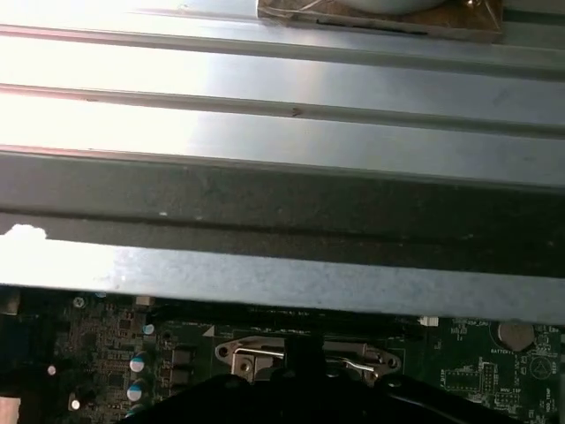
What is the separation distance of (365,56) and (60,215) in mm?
227

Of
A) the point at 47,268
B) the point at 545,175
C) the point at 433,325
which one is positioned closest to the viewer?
the point at 47,268

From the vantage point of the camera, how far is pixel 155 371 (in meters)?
0.19

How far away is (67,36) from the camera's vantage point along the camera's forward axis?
9.05 inches

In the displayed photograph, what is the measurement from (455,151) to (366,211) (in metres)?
0.21

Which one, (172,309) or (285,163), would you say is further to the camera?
(285,163)

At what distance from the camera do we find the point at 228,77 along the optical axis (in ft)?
0.75

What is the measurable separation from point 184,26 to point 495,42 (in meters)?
0.21

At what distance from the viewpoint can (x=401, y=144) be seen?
22.5 cm

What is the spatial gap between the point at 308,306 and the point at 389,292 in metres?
0.01

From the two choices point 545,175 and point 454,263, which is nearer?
point 454,263

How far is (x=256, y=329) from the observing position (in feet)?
0.63

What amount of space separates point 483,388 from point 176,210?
0.22 meters

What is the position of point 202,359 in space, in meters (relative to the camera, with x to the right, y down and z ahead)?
(-0.043, 0.079, 0.192)

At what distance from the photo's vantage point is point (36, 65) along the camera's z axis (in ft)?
0.74

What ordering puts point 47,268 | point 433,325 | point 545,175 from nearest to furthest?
point 47,268, point 433,325, point 545,175

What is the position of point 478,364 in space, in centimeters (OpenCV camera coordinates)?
(11.1, 8.3, 19.5)

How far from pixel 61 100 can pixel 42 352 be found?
155mm

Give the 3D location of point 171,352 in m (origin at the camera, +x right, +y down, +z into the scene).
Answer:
(-0.060, 0.075, 0.192)

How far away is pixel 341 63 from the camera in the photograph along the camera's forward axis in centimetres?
23.0

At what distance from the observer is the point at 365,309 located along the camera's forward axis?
0.05 metres

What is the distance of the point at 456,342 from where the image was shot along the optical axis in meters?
0.20

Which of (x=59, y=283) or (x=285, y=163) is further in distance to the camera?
(x=285, y=163)
